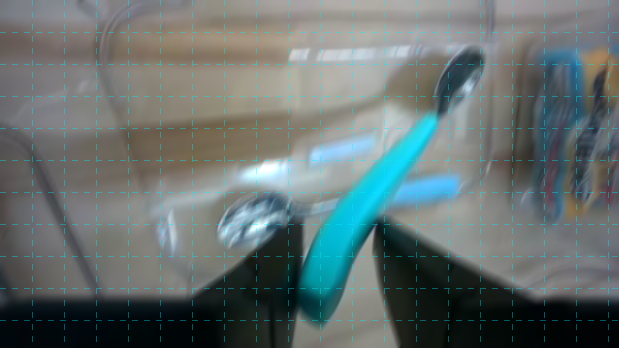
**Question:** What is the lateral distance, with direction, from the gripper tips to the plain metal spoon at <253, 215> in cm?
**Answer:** left by 4.1 cm

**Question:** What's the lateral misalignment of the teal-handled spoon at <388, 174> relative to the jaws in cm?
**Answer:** right by 1.6 cm

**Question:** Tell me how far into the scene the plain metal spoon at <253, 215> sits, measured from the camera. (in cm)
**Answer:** 16.5 cm

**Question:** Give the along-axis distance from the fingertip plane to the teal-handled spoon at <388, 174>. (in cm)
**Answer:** 0.6 cm

